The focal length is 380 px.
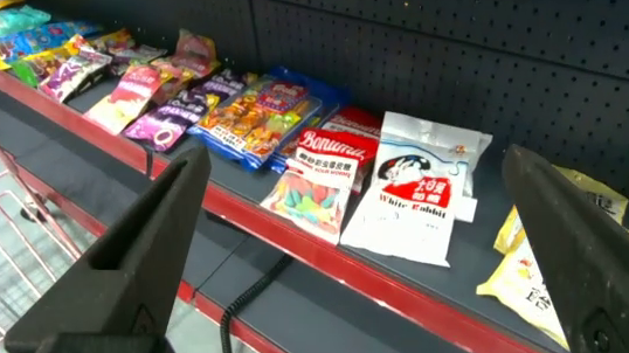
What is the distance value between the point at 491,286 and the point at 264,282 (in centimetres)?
58.6

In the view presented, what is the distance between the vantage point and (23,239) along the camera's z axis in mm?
1121

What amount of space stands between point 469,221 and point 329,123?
28.2 centimetres

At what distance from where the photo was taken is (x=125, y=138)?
68.4cm

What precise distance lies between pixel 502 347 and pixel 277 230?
0.312 metres

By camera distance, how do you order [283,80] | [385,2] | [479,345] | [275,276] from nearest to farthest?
[479,345], [385,2], [283,80], [275,276]

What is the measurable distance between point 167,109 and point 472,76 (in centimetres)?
53.2

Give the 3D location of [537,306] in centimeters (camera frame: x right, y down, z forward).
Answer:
(24.6, 14.4, 41.5)

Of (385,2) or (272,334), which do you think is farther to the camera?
(272,334)

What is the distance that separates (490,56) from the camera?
537 mm

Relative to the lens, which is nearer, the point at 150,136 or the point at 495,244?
the point at 495,244

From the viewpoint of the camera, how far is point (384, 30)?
0.602 metres

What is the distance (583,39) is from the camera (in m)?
0.463

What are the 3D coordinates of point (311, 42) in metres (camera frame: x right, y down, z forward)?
(-0.004, -0.243, 0.697)

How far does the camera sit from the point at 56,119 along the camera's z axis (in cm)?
79.3

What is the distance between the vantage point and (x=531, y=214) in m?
0.111

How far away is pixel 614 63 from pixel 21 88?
1.074 meters

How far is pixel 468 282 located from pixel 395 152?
200 mm

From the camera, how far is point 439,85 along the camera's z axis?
24.02 inches

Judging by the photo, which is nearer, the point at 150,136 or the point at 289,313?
the point at 150,136

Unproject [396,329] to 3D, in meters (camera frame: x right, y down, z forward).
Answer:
(0.180, 0.332, 0.827)

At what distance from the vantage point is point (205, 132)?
2.091ft

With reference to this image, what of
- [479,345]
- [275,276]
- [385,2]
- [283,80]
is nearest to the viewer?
[479,345]
